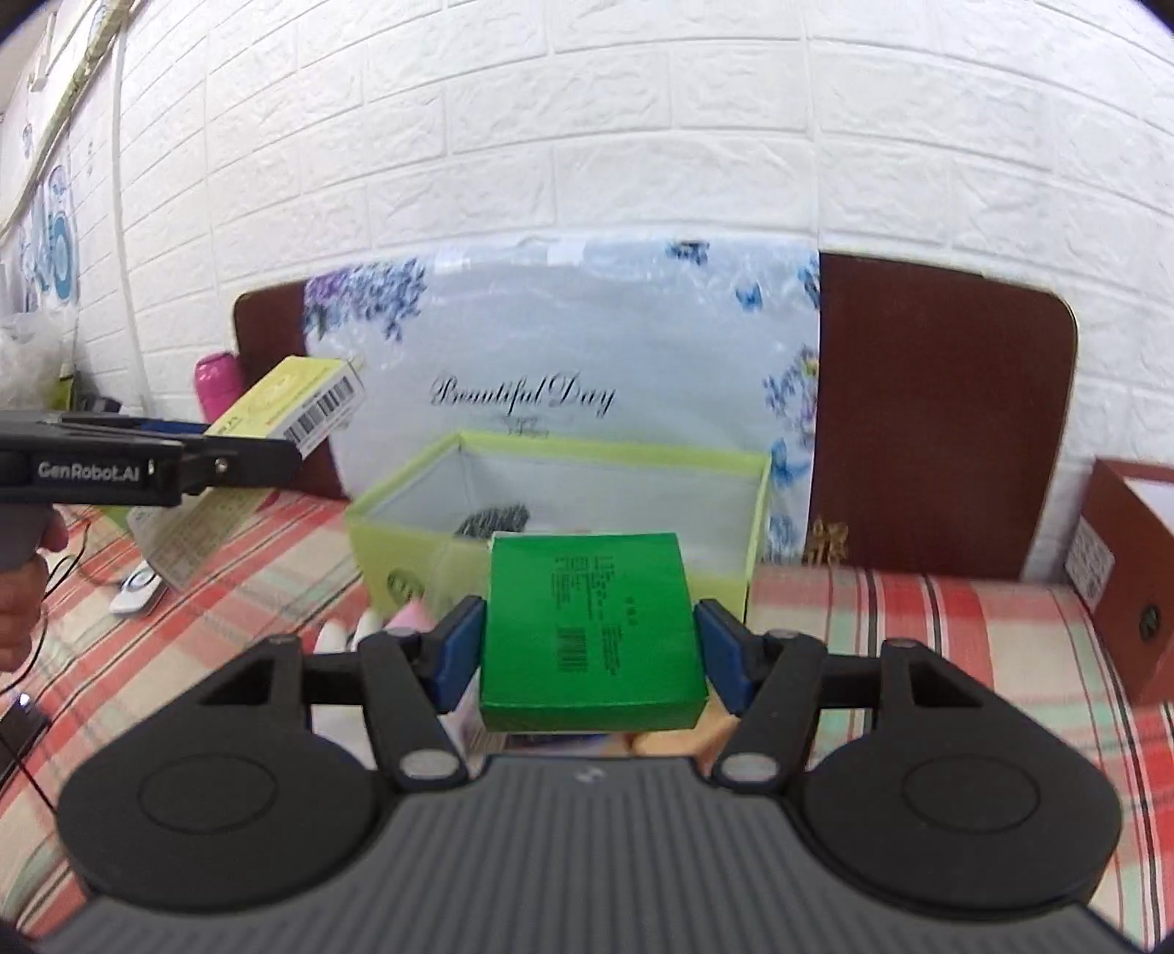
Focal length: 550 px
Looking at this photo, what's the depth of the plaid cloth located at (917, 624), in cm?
About 32.5 cm
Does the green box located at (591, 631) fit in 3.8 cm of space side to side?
Nope
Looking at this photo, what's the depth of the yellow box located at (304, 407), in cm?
About 20.1 cm
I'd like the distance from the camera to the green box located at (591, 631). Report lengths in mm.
About 127 mm
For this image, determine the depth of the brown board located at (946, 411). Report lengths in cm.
About 33.2 cm
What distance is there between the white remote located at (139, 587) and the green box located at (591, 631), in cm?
About 52.7 cm
